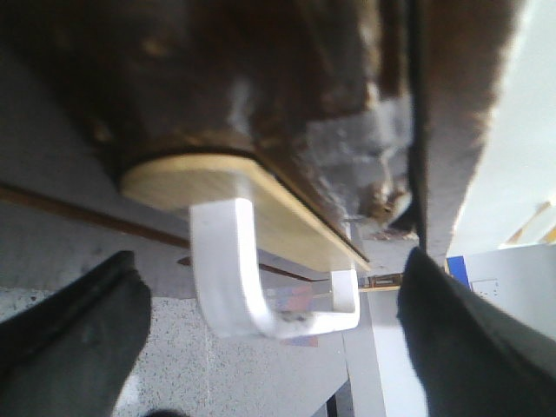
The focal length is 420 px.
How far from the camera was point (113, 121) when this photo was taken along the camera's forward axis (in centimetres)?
6.7

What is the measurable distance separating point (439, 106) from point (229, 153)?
0.04 m

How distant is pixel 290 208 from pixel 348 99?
4.6 cm

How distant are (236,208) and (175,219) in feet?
0.11

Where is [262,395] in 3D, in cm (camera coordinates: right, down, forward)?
(-1.8, 23.4, 48.7)

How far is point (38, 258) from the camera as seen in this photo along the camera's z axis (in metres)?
0.14

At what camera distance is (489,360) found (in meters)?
0.07

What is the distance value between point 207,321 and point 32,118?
0.179ft

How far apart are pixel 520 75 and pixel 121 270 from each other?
8.8 cm

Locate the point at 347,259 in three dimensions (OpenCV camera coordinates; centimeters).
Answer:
(3.2, 3.3, 20.2)

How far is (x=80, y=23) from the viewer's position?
0.05 m

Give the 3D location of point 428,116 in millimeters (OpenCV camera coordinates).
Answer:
(27, -13, 76)

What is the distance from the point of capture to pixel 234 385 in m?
0.43

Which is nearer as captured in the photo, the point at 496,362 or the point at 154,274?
the point at 496,362

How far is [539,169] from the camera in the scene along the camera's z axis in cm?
12.9

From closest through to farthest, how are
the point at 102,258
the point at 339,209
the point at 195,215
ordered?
the point at 195,215 → the point at 339,209 → the point at 102,258

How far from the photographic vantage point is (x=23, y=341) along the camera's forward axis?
0.222ft

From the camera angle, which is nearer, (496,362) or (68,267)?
(496,362)

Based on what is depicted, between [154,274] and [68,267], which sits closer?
[68,267]

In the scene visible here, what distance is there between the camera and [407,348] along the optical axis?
101 millimetres

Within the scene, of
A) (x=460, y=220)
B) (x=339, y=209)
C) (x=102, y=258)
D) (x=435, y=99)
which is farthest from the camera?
(x=460, y=220)

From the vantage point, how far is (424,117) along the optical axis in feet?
0.25

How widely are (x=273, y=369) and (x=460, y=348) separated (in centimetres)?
49.3
